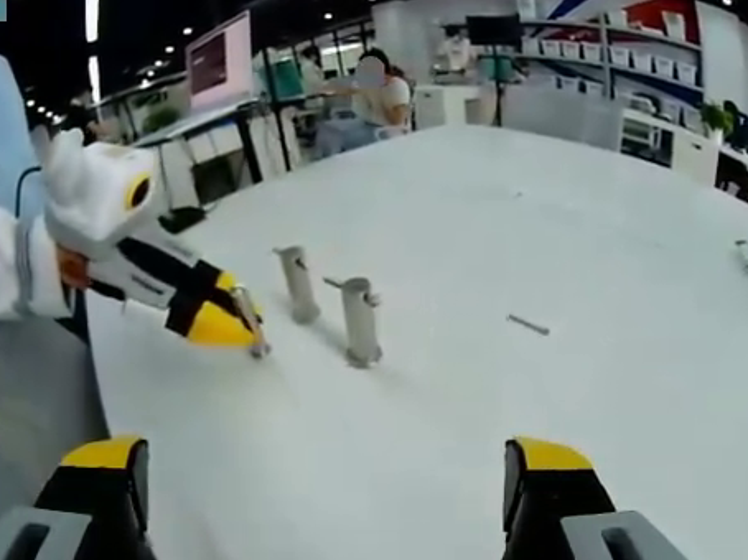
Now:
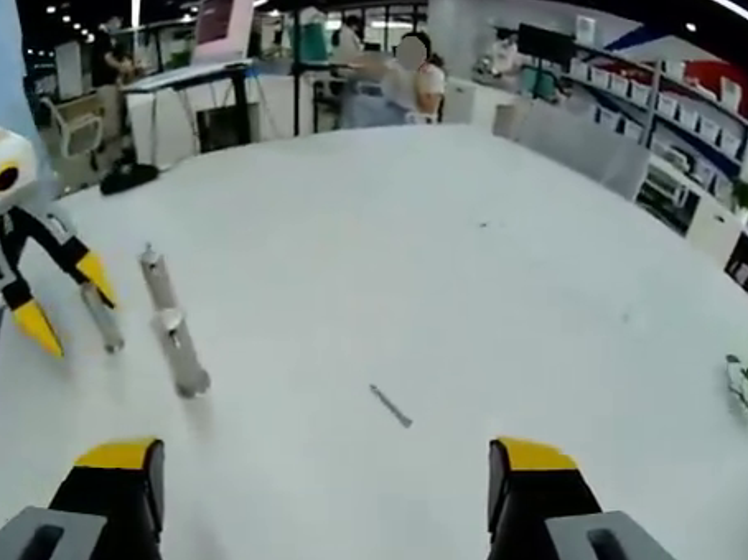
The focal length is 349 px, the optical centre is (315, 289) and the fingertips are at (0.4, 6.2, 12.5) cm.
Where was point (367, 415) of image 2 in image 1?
[513, 336]
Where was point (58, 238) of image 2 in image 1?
[186, 261]
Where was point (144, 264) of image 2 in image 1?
[286, 261]
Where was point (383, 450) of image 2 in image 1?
[535, 361]
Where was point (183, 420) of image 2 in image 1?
[368, 386]
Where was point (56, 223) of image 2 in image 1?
[176, 249]
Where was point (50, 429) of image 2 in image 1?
[229, 435]
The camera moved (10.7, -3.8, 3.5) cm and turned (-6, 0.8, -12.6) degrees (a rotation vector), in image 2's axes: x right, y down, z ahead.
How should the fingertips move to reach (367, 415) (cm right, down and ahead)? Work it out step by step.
Match in image 1: (513, 336)
Lens distortion: too large to triangulate
Depth ≈ 21.3 cm
Right of the camera ≈ 3.3 cm
Down from the camera ≈ 8.1 cm
Offset = (right, down, depth) - fingertips = (3.3, 8.1, 21.3) - (0.4, 6.2, 12.5) = (2.9, 1.9, 8.8) cm
Between the fingers? no
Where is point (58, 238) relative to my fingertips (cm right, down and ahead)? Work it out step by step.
Match in image 1: (186, 261)
Lens distortion: too large to triangulate
Depth ≈ 22.5 cm
Right of the camera ≈ -20.9 cm
Down from the camera ≈ -4.2 cm
Offset = (right, down, depth) - fingertips = (-20.9, -4.2, 22.5) - (0.4, 6.2, 12.5) = (-21.3, -10.4, 10.0) cm
Between the fingers? no
